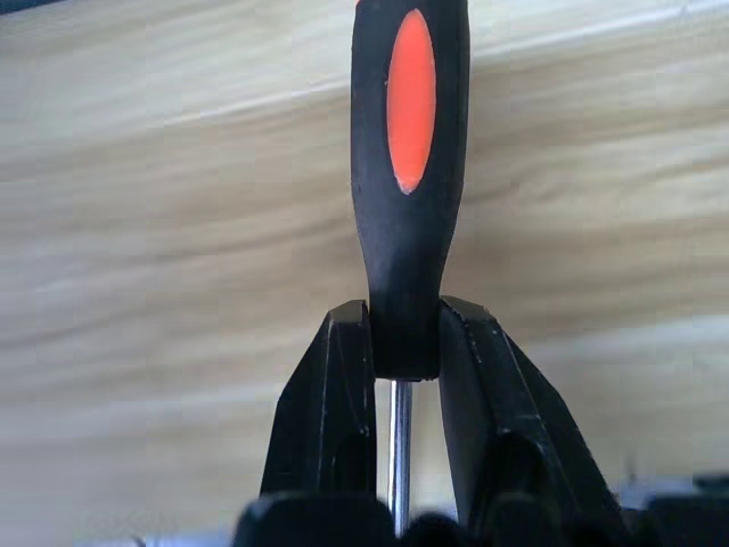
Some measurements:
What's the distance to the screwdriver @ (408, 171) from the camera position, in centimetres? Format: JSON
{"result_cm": 8.9}
